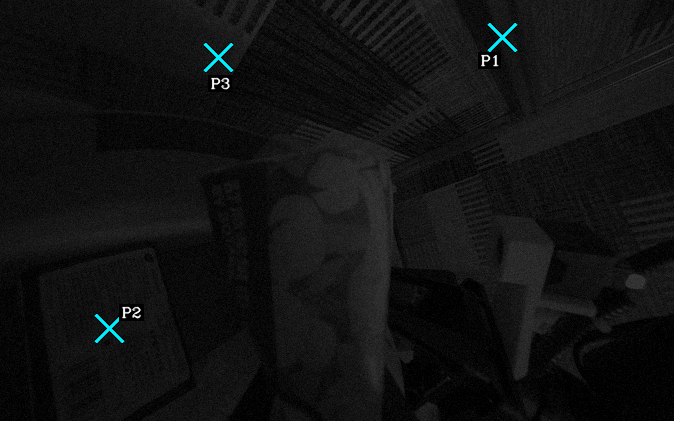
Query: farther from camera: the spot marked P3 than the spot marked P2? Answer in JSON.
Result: {"value": true}
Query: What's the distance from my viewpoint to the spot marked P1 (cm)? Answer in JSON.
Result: {"value_cm": 28.5}
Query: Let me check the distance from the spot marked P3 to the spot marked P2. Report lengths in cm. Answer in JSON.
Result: {"value_cm": 26.8}
